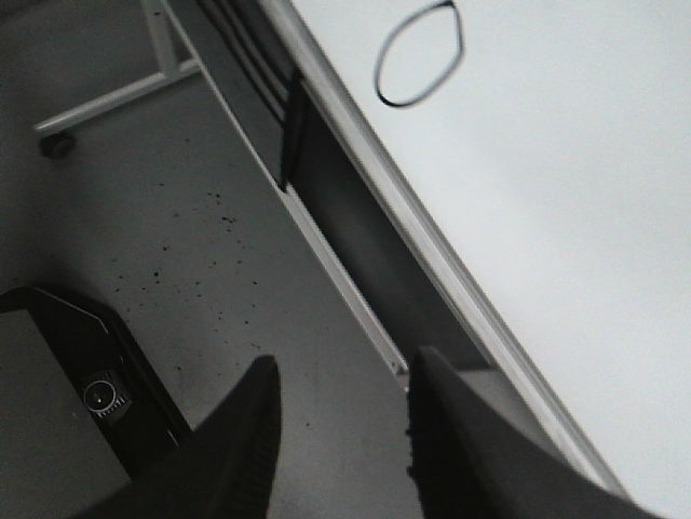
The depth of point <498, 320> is 0.303 m.
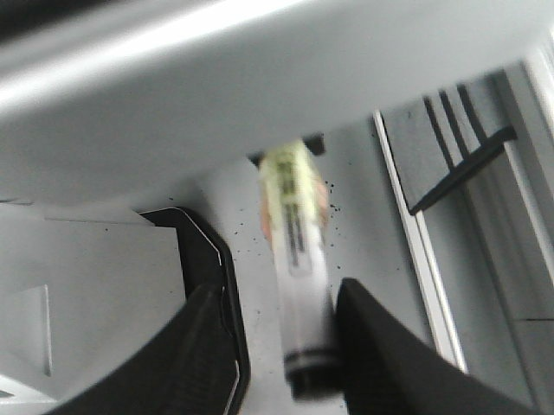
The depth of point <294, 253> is 0.118 m.
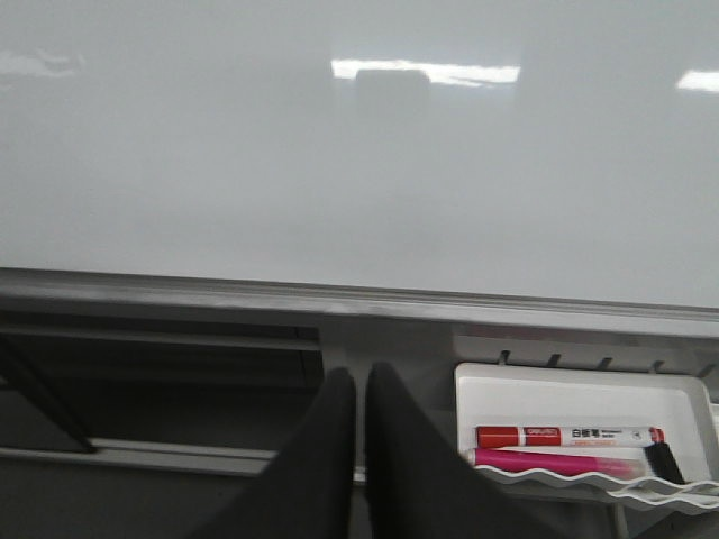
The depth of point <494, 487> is 0.071 m.
